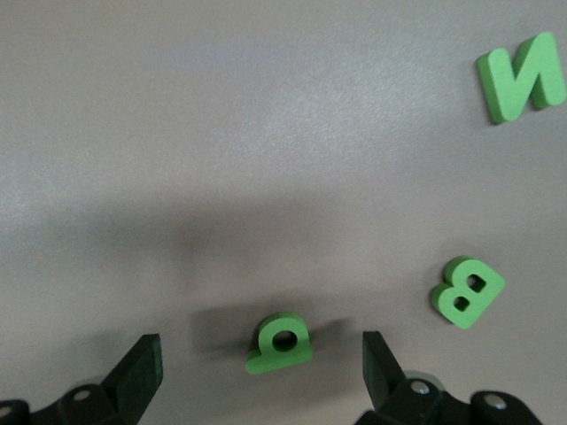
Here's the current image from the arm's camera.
Could you estimate how far the green letter near <282, 343> is from the camera?
[A] 38.1 cm
[B] 16.6 cm
[C] 10.9 cm
[D] 25.1 cm
Answer:
B
What depth would a depth sensor at the camera report for the point at <531, 387>?
[A] 17.5 cm
[B] 27.2 cm
Answer:
A
What is the depth value of the point at <280, 128>?
[A] 15.3 cm
[B] 10.7 cm
Answer:
A
Who's closer to the camera, the point at <407, 404> or the point at <26, 305>?
[A] the point at <26, 305>
[B] the point at <407, 404>
Answer:
B
